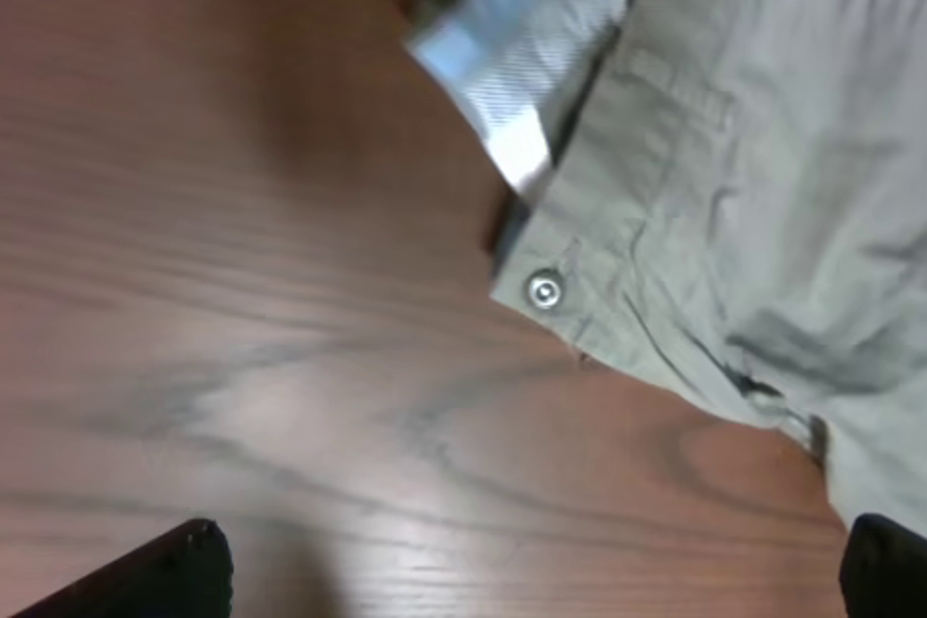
1. After spinning the image a full circle, would the garment at (832, 242) lie left or right of centre?
right
2. Pushing the garment at (832, 242) leftward: does that bring it nearer the image centre?
yes
